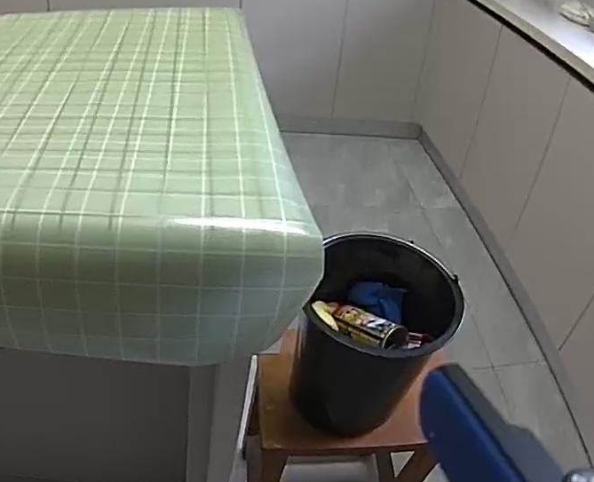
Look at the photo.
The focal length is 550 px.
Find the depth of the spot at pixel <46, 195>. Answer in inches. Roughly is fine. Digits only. 19
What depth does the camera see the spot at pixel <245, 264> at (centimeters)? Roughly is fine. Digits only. 48
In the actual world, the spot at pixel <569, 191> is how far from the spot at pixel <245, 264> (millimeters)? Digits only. 1300
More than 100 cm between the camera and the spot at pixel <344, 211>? Yes.
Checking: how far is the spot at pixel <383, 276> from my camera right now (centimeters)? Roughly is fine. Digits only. 87
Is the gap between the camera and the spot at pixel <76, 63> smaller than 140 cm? Yes.
